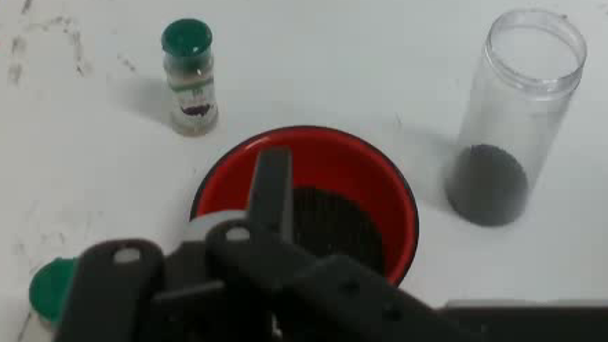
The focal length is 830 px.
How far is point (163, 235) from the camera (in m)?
0.61
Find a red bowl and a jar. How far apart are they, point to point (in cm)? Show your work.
Red bowl: pixel (335, 162), depth ≈ 61.4 cm
Jar: pixel (186, 40), depth ≈ 60.2 cm
Difference in the image plane ≈ 14.0 cm
Depth difference = 61.4 - 60.2 = 1.2 cm
Straight-line distance = √(difference in the image plane² + depth difference²) = √(14.0² + 1.2²) = 14.1 cm
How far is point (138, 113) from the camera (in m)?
0.68
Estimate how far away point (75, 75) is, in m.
0.71
